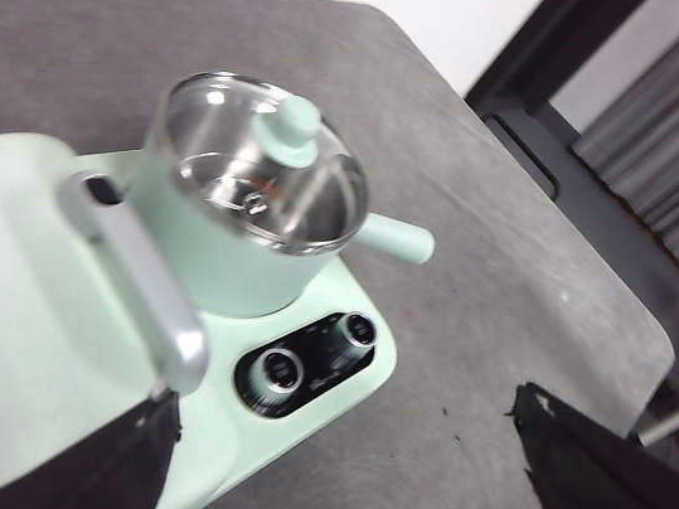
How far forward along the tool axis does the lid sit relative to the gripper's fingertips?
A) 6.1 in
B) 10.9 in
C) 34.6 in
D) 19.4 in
B
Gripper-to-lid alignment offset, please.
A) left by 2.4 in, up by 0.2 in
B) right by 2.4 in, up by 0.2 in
A
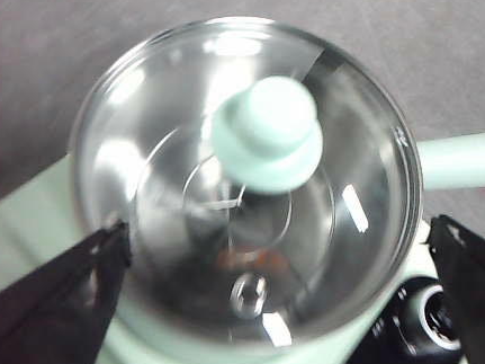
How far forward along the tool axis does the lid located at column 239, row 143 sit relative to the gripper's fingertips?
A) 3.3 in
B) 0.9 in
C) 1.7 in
A
